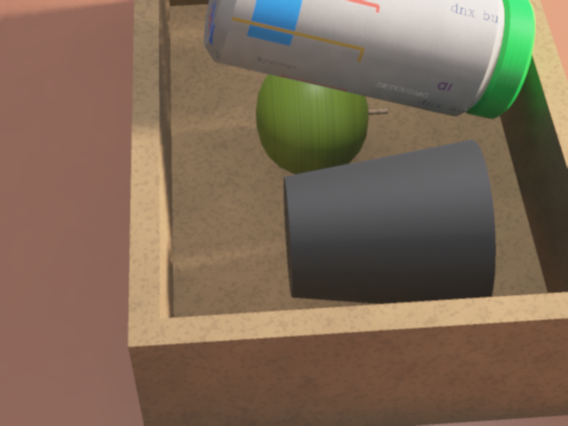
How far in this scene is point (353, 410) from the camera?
0.492 m

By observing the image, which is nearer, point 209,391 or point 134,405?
point 209,391

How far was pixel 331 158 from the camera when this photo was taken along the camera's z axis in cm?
56.4

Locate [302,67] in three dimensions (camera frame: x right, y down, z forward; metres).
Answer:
(0.008, -0.065, 0.517)

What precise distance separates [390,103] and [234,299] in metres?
0.153

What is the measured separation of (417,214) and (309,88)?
0.099 m

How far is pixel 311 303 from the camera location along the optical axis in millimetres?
545

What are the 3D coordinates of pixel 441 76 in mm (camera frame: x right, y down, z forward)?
(70, -61, 520)

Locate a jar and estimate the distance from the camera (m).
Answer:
[384, 48], 0.511 m

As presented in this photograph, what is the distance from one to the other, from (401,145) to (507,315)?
0.581ft

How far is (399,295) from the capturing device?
505mm

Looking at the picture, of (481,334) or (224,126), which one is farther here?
(224,126)

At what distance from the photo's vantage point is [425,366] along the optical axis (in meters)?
0.470

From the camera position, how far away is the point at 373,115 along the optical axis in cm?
62.5

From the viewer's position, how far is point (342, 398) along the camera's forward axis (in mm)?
485

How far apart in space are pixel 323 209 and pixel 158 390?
4.06 inches

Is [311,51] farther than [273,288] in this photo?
No

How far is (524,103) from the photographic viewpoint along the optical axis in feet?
1.864
